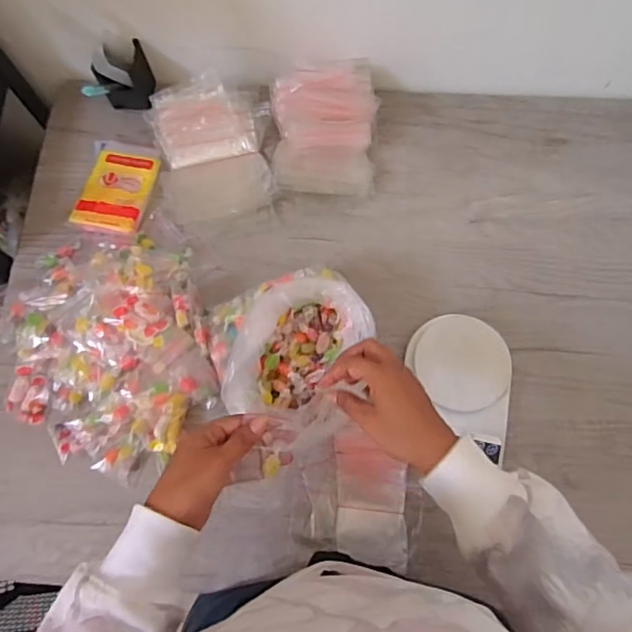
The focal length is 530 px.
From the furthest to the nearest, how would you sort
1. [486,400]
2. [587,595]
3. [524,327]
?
1. [524,327]
2. [486,400]
3. [587,595]

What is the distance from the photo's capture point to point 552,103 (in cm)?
75.1

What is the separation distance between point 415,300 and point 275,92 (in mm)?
335

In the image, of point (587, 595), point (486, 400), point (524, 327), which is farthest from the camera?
point (524, 327)

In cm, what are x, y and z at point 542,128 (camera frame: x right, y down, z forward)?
(31.6, -26.2, 74.3)

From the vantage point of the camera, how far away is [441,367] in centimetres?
61.8

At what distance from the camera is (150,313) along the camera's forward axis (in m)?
0.636

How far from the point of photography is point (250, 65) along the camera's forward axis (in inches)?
28.77

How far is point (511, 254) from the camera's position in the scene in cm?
70.3

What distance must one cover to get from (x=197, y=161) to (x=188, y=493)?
0.469m

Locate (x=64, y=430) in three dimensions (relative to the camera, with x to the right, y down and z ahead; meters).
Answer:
(-0.303, 0.137, 0.638)

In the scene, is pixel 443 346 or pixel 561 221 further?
pixel 561 221

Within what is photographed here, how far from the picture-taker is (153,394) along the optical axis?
2.045 feet

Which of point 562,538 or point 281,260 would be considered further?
point 281,260

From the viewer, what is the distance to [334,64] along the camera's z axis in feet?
2.390

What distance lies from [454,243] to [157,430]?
44.9 cm

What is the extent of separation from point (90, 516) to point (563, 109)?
2.673 ft

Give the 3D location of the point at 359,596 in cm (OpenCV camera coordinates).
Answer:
(2.8, 17.9, 33.8)

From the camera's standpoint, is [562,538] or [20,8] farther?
[20,8]

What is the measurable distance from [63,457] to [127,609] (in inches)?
11.74

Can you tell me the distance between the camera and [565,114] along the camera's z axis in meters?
0.747

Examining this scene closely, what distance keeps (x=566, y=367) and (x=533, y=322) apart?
0.222 feet

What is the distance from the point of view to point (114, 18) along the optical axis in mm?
693
